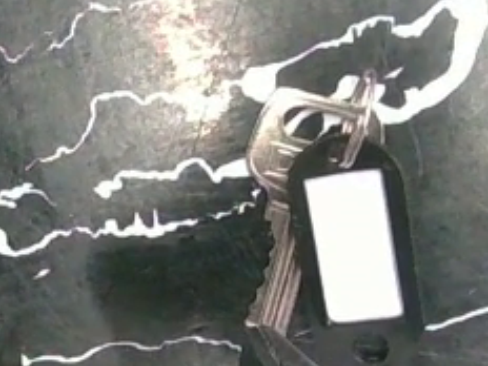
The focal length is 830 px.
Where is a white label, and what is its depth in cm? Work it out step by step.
Position in the image: (348, 205)
Endpoints: (341, 173), (366, 320)
Span in pixels = √((366 − 341)² + (320 − 173)²) = 149 px
Real span ≈ 3.0 cm
Distance from the camera = focal length × real span ÷ span in pixels = 830 × 3.0 ÷ 149 = 16.7 cm
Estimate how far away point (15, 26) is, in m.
0.170
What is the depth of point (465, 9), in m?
0.144
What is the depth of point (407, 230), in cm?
15.3
